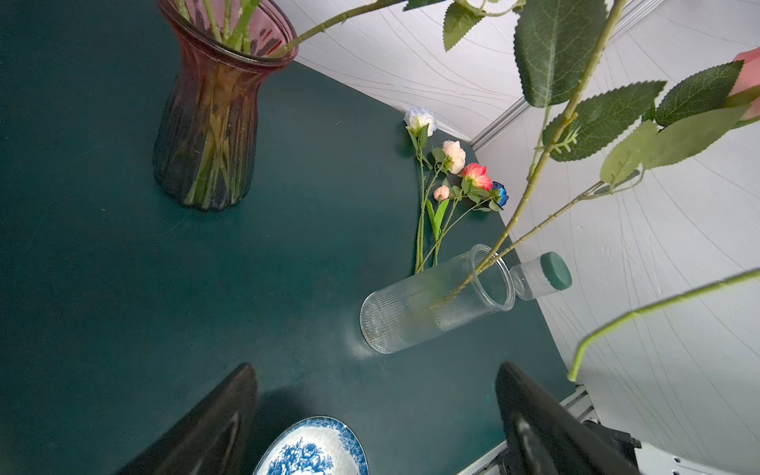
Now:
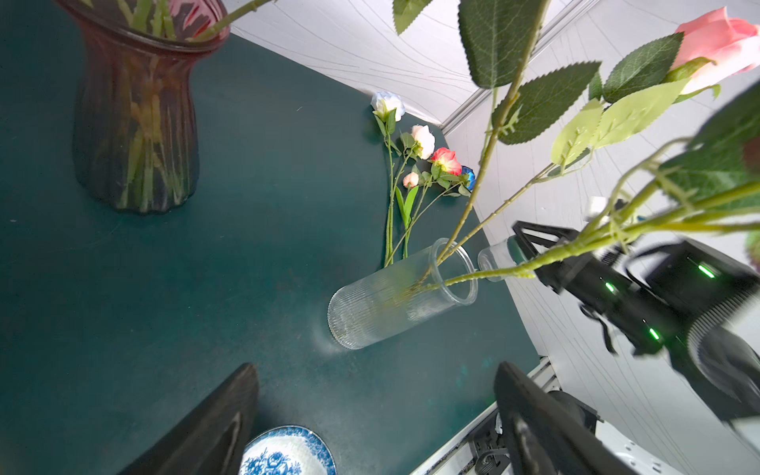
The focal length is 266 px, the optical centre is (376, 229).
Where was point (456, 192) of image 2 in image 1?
[486, 207]
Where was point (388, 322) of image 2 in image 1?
[421, 326]
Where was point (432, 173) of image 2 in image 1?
[463, 187]
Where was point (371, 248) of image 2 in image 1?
[402, 256]
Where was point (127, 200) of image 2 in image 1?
[193, 197]
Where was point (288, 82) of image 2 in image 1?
[330, 99]
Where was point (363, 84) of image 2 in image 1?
[397, 101]
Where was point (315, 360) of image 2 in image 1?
[347, 359]
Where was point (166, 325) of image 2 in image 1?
[218, 312]
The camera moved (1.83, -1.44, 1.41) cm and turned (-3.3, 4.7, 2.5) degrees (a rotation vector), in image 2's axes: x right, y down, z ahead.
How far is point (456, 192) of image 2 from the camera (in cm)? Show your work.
Same point in image 1: (486, 207)
Lens distortion: small
Without the rotation = (486, 207) rotated by (3.3, -4.7, -2.5) degrees = (461, 188)
Disparity in x = 461 - 456 = 5 px, too small to triangulate
Depth ≈ 76.6 cm
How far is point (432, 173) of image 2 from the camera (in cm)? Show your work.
Same point in image 1: (463, 187)
Lens distortion: small
Without the rotation = (463, 187) rotated by (3.3, -4.7, -2.5) degrees = (438, 169)
Disparity in x = 438 - 432 = 6 px, too small to triangulate
Depth ≈ 70.1 cm
